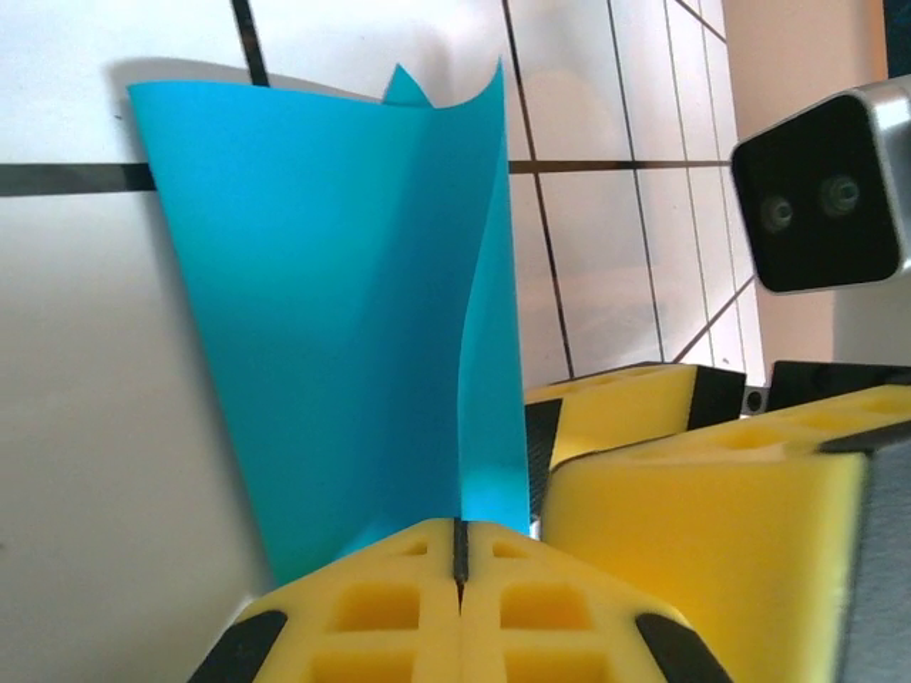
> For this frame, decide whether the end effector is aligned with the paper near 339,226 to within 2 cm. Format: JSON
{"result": false}
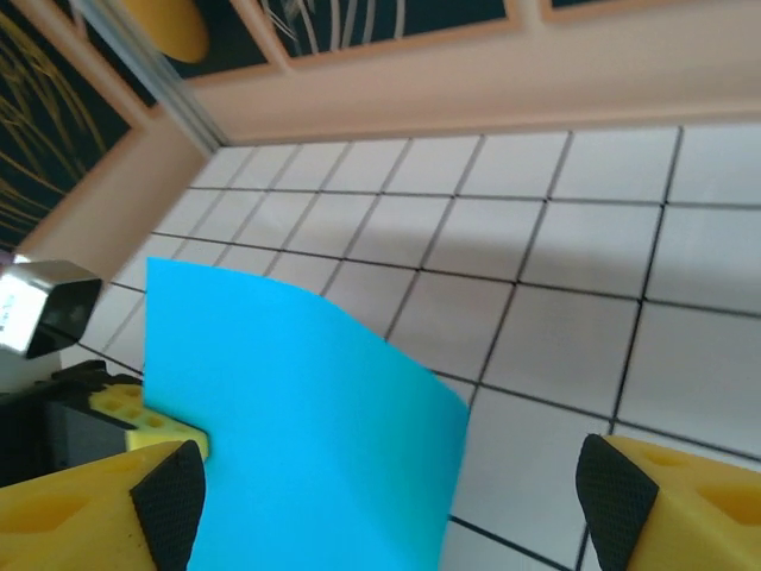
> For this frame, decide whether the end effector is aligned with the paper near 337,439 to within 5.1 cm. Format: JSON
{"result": false}
